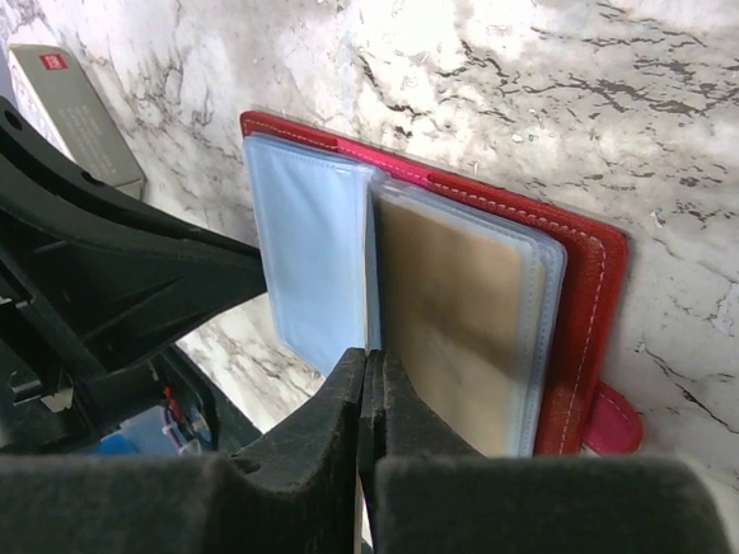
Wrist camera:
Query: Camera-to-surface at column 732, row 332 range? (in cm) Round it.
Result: 11 centimeters.
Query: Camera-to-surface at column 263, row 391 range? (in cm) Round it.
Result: 33 centimeters.
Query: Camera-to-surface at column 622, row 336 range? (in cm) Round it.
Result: 13 centimeters.
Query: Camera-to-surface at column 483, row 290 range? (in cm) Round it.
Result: 15 centimeters.
